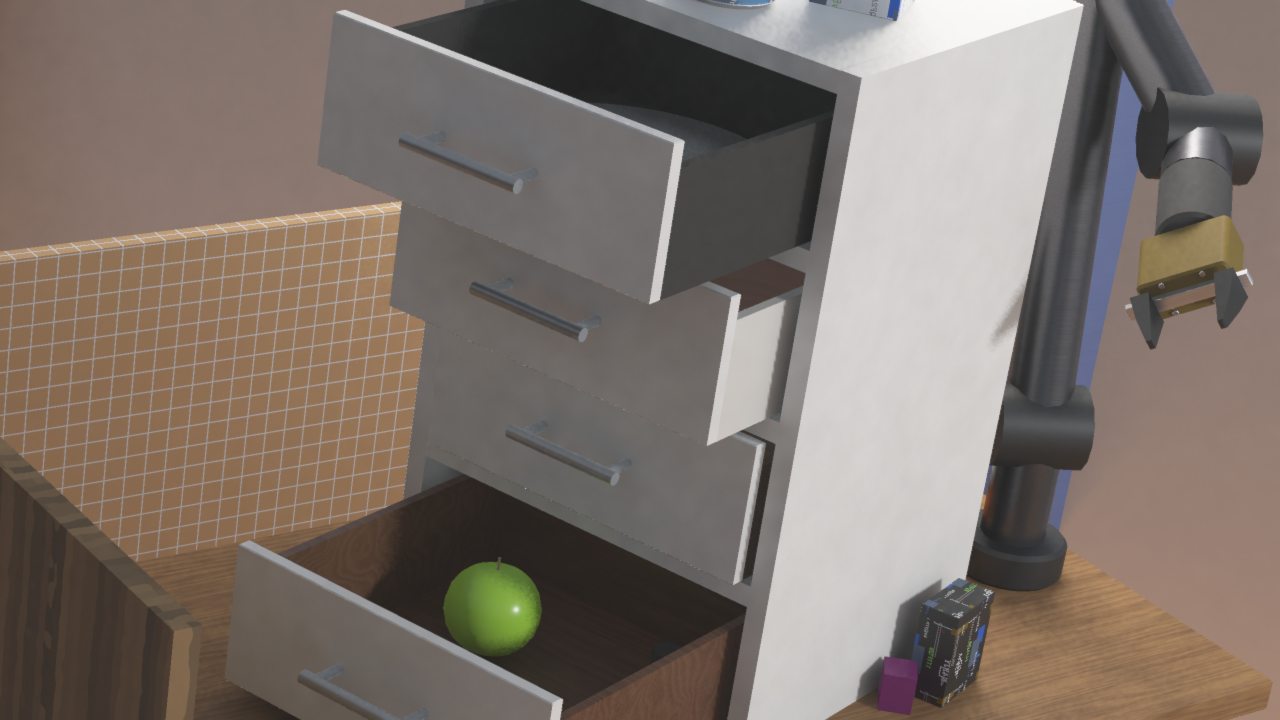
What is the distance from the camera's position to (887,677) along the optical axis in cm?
256.9

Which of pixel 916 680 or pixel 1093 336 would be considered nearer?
pixel 916 680

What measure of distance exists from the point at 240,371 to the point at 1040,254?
30.15 inches

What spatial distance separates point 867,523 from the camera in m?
2.492

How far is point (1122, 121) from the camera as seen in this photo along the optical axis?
176.49 inches

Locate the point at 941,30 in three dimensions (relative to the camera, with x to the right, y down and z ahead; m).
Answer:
(0.224, -0.245, 2.367)

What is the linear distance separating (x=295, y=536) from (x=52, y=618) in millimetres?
625

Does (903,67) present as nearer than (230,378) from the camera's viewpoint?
Yes

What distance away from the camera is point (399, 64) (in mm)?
2241

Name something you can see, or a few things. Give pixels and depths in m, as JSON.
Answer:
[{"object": "block", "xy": [897, 685], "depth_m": 2.571}]

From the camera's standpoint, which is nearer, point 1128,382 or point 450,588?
point 450,588

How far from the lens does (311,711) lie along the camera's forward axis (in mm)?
2394

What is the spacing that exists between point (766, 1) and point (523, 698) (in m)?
0.541

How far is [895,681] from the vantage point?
2570 mm

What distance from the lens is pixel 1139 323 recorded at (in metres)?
2.488

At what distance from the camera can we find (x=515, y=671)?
2.514 m

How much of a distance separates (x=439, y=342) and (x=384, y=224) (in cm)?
50.1

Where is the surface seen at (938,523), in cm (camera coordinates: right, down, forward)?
(24.3, 13.3, 260.0)
